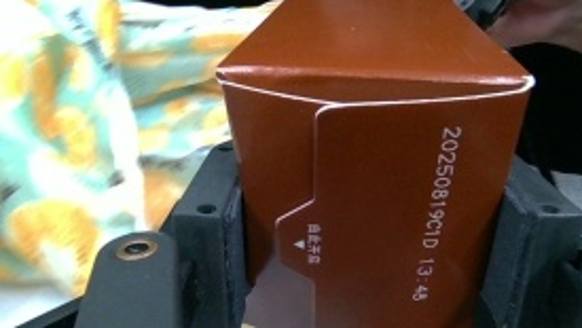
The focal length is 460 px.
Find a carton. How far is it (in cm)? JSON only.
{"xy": [373, 183], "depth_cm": 7.9}
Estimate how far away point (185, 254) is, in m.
0.079
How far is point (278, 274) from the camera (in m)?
0.090
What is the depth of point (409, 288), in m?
0.091
